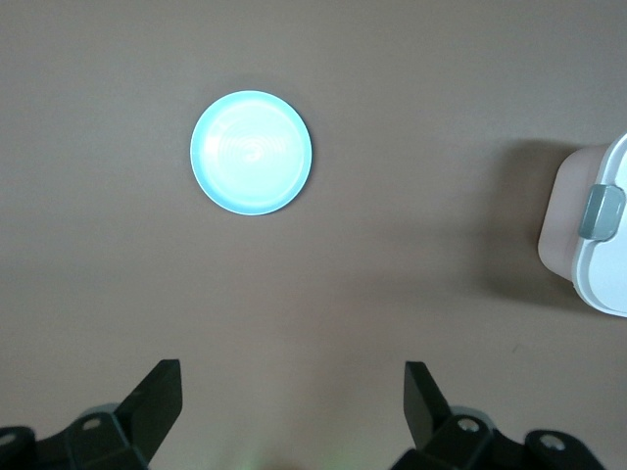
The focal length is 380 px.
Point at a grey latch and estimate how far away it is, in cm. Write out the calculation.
Location: (602, 212)
Endpoints: (594, 241), (611, 184)
Size in pixels = sqrt((611 - 594)^2 + (241 - 184)^2) = 59 px
Real size: about 6.8 cm
Distance = focal length * real size / size in pixels = 380 * 6.8 / 59 = 43.8 cm
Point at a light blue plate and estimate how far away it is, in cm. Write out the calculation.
Location: (252, 152)
Endpoints: (251, 91), (251, 214)
Size in pixels = 214 - 91 = 123 px
Real size: about 18.5 cm
Distance = focal length * real size / size in pixels = 380 * 18.5 / 123 = 57.2 cm
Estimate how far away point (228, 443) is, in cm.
67.6
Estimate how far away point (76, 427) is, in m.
0.103
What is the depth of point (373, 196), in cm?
59.8
